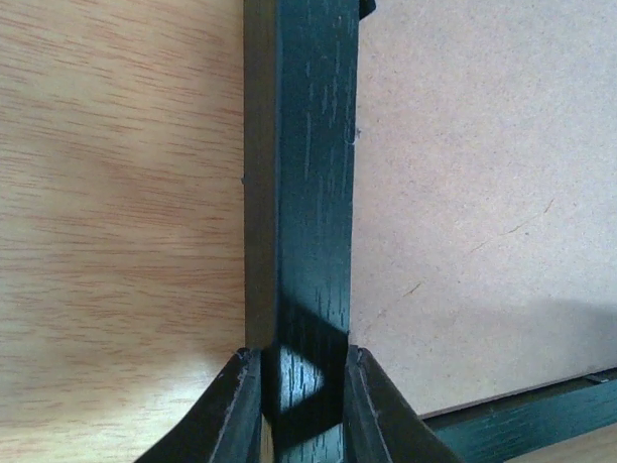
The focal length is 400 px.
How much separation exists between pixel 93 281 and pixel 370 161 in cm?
7.8

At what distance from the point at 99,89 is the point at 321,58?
0.053 metres

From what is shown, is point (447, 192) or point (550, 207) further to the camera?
point (550, 207)

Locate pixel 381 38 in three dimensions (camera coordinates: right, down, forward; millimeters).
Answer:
(19, -50, 102)

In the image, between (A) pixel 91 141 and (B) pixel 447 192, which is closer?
(A) pixel 91 141

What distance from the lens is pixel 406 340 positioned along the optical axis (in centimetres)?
12.0

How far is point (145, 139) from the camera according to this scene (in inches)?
3.84

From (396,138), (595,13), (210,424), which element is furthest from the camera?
(595,13)

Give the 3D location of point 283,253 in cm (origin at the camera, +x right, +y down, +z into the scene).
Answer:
(-0.5, 0.4, 8.0)

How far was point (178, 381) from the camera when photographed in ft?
0.367

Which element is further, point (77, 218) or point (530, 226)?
point (530, 226)

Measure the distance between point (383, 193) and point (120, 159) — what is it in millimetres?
68

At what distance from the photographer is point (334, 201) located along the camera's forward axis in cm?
8.3

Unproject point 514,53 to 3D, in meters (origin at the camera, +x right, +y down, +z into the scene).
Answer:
(0.063, -0.054, 0.120)

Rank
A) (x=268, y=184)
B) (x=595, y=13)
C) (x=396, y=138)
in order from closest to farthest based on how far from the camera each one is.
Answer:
(x=268, y=184) → (x=396, y=138) → (x=595, y=13)

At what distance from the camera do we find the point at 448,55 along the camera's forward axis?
110mm

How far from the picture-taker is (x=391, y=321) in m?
0.116

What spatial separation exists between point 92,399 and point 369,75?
11.3cm

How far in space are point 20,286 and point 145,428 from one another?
52 mm

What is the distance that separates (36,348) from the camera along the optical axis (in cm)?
9.6

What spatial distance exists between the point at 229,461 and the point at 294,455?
29 millimetres

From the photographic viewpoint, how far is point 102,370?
10.3cm

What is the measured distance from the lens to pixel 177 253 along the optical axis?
10.6 cm
